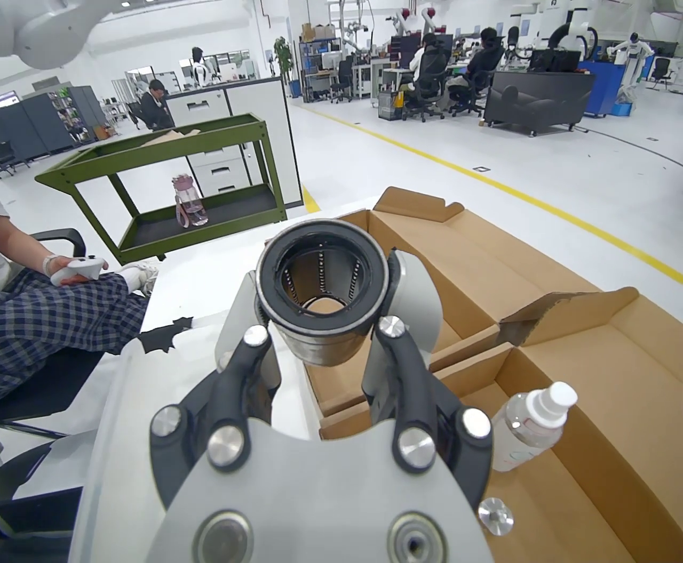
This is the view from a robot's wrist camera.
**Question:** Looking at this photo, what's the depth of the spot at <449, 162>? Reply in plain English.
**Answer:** It's roughly 238.9cm from the lens.

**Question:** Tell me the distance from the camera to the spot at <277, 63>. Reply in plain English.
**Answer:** Around 520.6cm.

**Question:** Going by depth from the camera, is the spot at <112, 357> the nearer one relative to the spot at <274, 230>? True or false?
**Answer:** False

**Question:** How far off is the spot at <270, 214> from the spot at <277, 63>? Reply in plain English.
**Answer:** It comes to 592.3cm.

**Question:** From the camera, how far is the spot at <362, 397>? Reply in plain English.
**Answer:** Approximately 24.3cm.

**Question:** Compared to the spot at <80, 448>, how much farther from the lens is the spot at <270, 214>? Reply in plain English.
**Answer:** 52.4cm behind.

